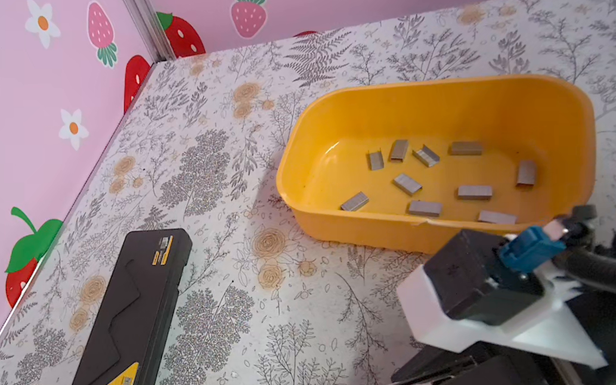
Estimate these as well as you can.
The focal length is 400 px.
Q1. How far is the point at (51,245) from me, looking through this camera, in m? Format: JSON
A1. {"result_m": 0.548}

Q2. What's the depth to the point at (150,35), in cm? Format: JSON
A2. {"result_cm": 80.1}

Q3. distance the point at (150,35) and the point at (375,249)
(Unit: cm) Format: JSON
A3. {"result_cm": 63.9}

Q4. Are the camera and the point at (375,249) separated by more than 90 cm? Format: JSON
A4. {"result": false}

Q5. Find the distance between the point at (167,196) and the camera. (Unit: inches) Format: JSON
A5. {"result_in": 21.3}

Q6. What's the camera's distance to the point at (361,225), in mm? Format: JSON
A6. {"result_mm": 391}

